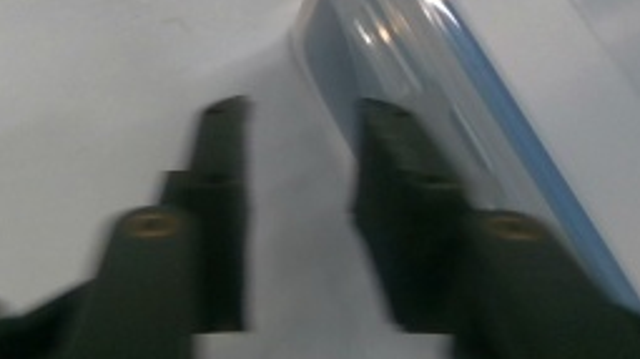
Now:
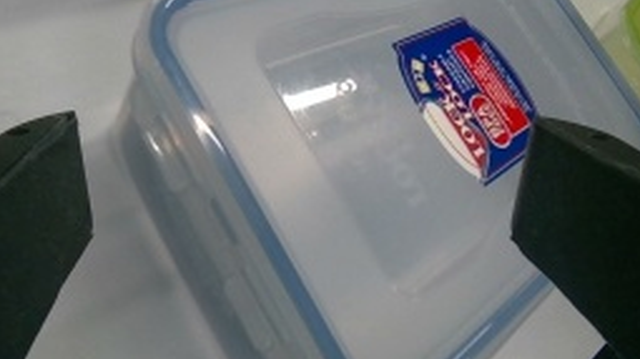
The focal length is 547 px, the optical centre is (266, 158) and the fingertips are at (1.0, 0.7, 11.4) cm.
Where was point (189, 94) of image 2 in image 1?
out of view
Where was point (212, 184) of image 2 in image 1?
[449, 84]
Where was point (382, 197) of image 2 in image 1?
out of view
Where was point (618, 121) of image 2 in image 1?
out of view
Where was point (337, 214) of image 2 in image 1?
[635, 124]
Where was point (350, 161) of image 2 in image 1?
out of view
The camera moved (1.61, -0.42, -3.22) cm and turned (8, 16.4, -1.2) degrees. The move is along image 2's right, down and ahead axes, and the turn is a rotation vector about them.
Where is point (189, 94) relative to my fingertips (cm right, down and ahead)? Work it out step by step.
Match in image 1: out of view, so can't triangulate
Depth by eye ≈ 13.1 cm
Right of the camera = (x - centre x) × depth / focal length = (189 - 266) × 13.1 / 547 = -1.8 cm
Down from the camera = (y - centre y) × depth / focal length = (94 - 158) × 13.1 / 547 = -1.5 cm
Offset = (right, down, depth) - fingertips = (-1.8, -1.5, 13.1) - (1.0, 0.7, 11.4) = (-2.8, -2.2, 1.7) cm
Would the fingertips close on that exact spot? no
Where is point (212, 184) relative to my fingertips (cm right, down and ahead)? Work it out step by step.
Match in image 1: (449, 84)
Lens distortion: small
Without the rotation = (449, 84) rotated by (-8, -16.4, 1.2) degrees = (286, 165)
Disparity in x = 286 - 212 = 74 px
Pixels from centre = 286 - 266 = 20 px
Depth = (focal length × move right - pixels from centre × move ahead) / disparity = (547 × 1.61 - 20 × (-3.22)) / 74 = (880.67 - (-64.4)) / 74 = 945.07 / 74 = 12.8 cm
Right of the camera = (x - centre x) × depth / focal length = (212 - 266) × 12.8 / 547 = -1.3 cm
Down from the camera = (y - centre y) × depth / focal length = (184 - 158) × 12.8 / 547 = 0.6 cm
Offset = (right, down, depth) - fingertips = (-1.3, 0.6, 12.8) - (1.0, 0.7, 11.4) = (-2.3, -0.1, 1.4) cm
Would the fingertips close on that exact spot? maybe
